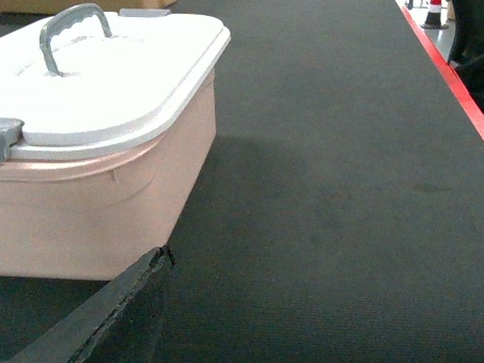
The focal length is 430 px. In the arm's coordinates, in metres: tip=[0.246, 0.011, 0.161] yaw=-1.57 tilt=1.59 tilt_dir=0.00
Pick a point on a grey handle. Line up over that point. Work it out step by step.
Grey handle: pixel (76, 14)
Where the gripper would land: below the picture
Gap right in the picture ~ -0.232 m
Gap up in the picture ~ 0.344 m
Picture right, in the arm's axes = (cos(yaw), sin(yaw)) = (cos(-1.57), sin(-1.57)) = (0.001, -1.000)
Picture up, in the arm's axes = (-sin(yaw), cos(yaw)) = (1.000, 0.001)
Move = gap right * picture right + gap up * picture up = -0.232 * (0.001, -1.000) + 0.344 * (1.000, 0.001) = (0.344, 0.232) m
New position = tip + move = (0.246, 0.011) + (0.344, 0.232) = (0.590, 0.243) m
Length of the move = sqrt(0.344**2 + 0.232**2) = 0.415 m
Lined up before the move (within 0.02 m)? 0.415 >= 0.02, so no
